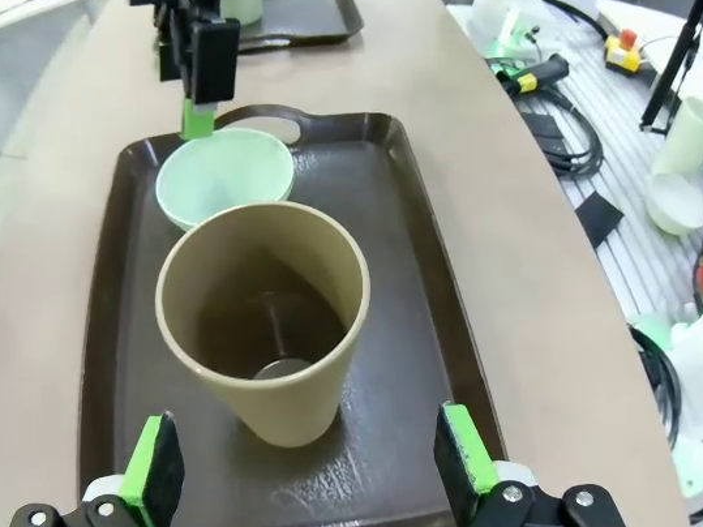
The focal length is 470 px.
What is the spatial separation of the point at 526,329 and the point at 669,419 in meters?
0.252

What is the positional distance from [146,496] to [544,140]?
750 mm

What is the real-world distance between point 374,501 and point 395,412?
2.55 inches

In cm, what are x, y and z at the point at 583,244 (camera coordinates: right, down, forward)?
(22.3, -2.0, 41.9)

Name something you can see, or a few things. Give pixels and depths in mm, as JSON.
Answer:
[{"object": "tan cup", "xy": [261, 317], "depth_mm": 290}]

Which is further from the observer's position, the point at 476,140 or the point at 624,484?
the point at 476,140

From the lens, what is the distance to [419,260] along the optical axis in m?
0.395

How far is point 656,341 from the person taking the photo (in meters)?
0.503

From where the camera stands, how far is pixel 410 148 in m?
0.440

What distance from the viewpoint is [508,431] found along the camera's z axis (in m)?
0.318

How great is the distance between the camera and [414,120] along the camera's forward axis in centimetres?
50.9

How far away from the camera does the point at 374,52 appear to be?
0.590 metres

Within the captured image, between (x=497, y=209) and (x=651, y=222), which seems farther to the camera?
(x=651, y=222)

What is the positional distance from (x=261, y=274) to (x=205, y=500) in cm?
16.0

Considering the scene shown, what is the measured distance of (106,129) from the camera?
1.623ft

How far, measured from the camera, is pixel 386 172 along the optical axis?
45.5 cm

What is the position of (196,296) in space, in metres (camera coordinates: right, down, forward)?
(-0.075, 0.016, 0.221)

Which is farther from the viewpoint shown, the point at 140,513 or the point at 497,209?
the point at 497,209
